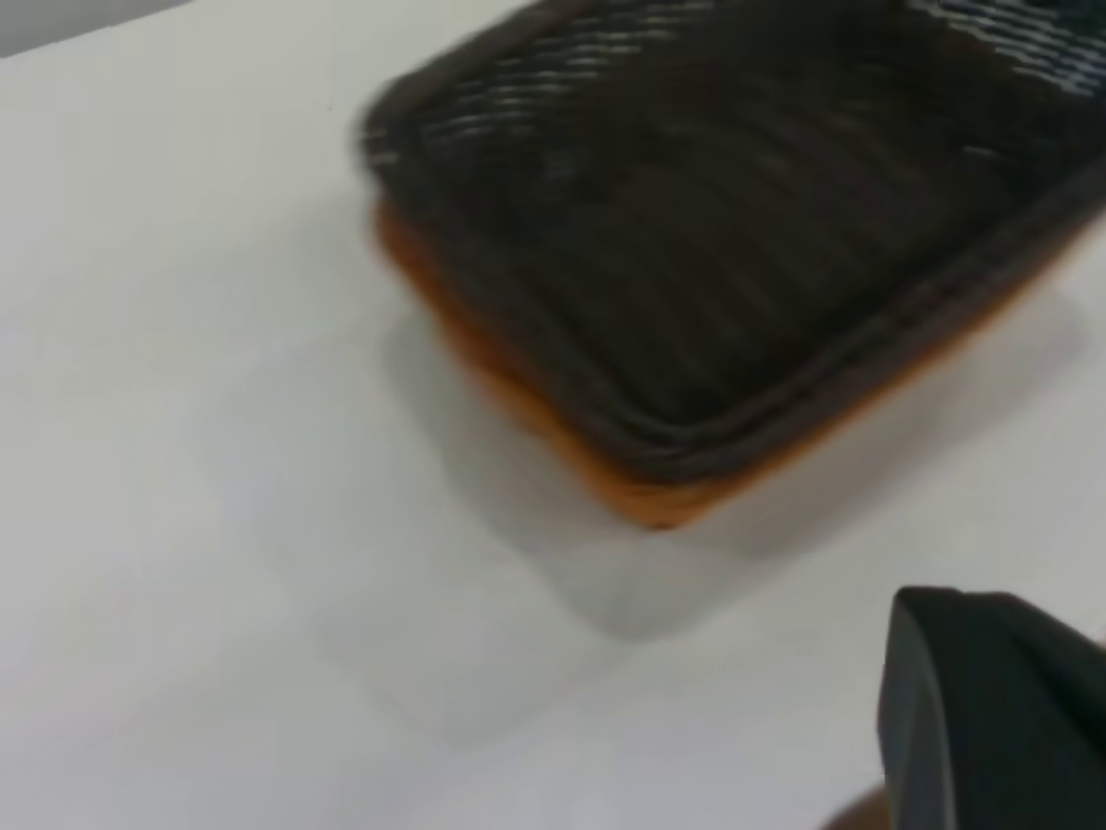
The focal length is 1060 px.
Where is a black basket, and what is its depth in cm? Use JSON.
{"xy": [745, 208], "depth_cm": 48.1}
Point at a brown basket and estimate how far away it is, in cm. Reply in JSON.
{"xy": [519, 389], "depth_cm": 36.5}
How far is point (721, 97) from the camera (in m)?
0.514
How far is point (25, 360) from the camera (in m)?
0.493
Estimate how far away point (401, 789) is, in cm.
39.4
